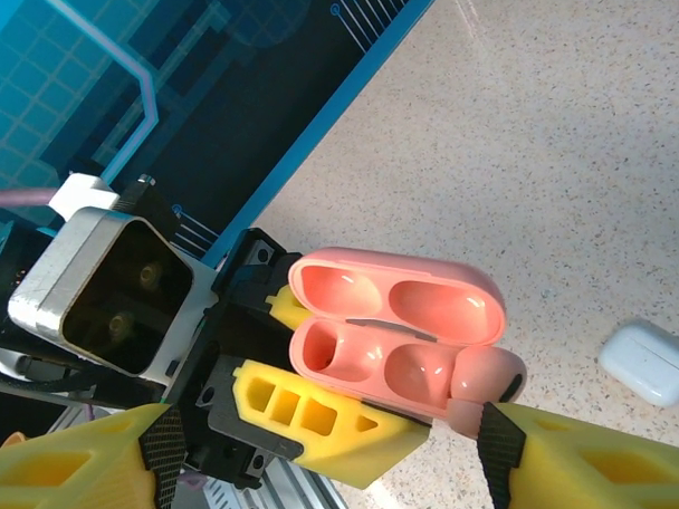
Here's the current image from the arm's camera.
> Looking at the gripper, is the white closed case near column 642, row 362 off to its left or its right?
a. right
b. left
a. right
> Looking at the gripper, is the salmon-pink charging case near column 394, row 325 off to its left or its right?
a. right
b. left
a. right
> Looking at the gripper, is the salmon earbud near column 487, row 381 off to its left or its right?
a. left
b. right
b. right
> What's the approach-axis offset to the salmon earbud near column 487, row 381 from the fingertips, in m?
0.015 meters
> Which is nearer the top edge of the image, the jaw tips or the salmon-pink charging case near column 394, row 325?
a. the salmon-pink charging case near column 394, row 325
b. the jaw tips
a. the salmon-pink charging case near column 394, row 325
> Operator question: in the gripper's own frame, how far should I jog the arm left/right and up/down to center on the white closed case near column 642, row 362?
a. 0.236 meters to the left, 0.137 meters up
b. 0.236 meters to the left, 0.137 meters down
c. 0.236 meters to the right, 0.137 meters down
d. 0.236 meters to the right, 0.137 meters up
c. 0.236 meters to the right, 0.137 meters down
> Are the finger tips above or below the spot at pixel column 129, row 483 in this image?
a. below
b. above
b. above
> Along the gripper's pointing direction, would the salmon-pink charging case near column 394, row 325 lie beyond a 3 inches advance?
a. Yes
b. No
b. No
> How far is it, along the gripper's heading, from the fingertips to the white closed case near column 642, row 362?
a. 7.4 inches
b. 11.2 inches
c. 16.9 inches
a. 7.4 inches
